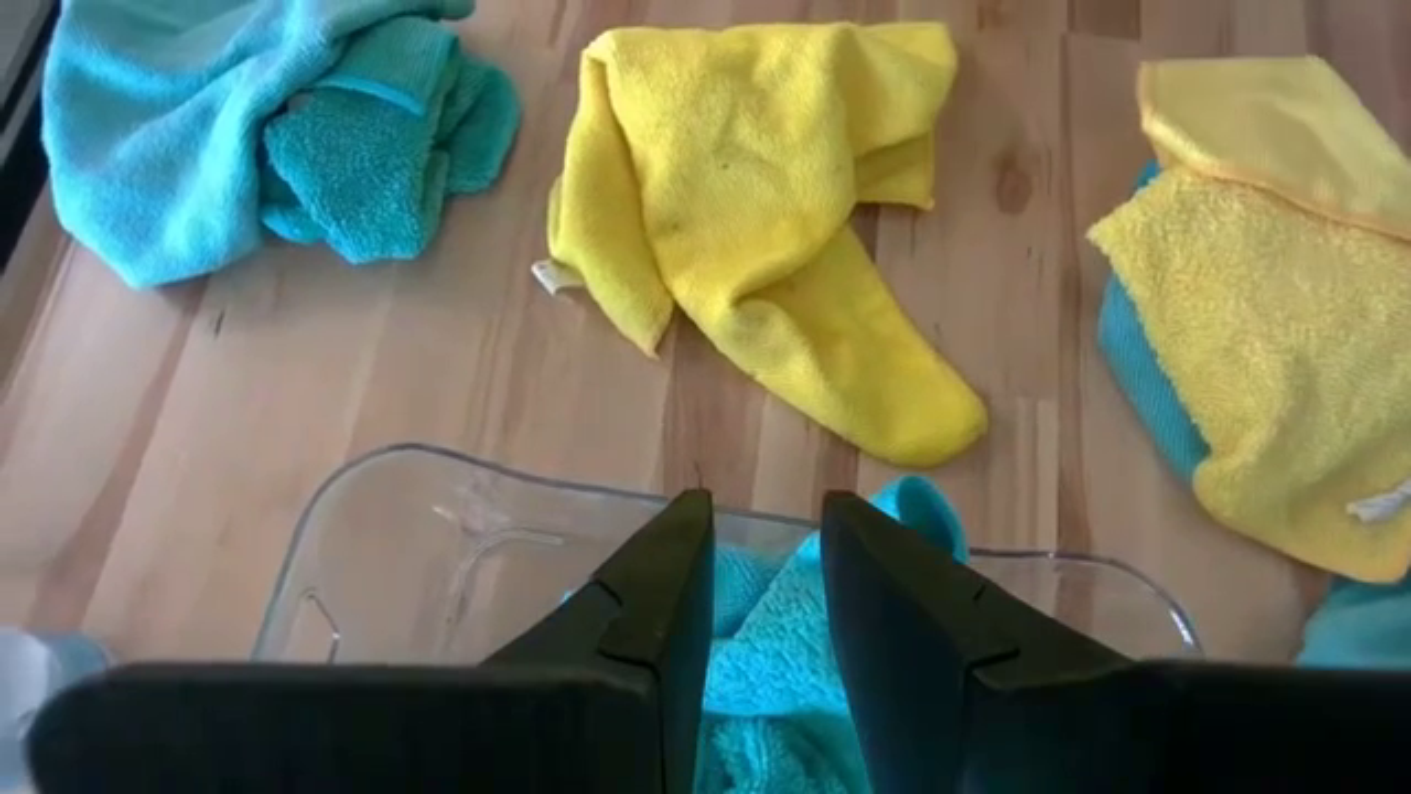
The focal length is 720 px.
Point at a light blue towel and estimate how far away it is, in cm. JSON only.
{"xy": [173, 73], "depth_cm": 30.9}
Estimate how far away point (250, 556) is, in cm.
30.0
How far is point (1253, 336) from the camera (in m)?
0.282
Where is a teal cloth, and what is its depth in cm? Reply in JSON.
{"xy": [781, 748], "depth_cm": 25.1}
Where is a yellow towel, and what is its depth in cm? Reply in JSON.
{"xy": [1257, 250], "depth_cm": 29.0}
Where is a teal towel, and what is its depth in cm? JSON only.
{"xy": [393, 135], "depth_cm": 29.8}
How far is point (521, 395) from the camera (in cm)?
32.2
